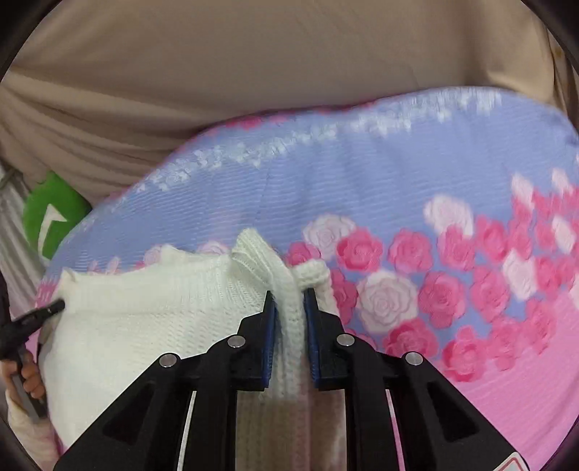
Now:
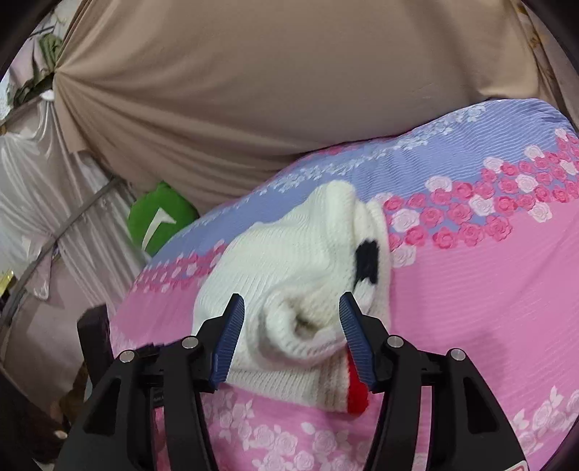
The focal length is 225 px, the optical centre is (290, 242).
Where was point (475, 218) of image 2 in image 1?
[511, 299]
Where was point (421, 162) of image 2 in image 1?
[410, 162]
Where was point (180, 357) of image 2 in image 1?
on the gripper
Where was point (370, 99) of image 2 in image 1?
[322, 50]
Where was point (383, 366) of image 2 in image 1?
on the gripper
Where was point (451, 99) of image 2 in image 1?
[442, 75]
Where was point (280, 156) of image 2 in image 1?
[178, 131]
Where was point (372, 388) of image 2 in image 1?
on the gripper
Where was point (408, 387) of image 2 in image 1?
on the gripper
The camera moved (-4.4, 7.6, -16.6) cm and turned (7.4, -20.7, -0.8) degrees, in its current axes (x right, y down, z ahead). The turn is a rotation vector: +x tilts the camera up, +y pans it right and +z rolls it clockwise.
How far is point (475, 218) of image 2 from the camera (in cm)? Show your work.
Match in image 1: (511, 299)
Lens distortion: too large to triangulate
Estimated depth: about 19.2 cm
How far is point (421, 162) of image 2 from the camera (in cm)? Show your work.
Match in image 1: (410, 162)
Lens distortion: too large to triangulate
Estimated depth: about 29.3 cm
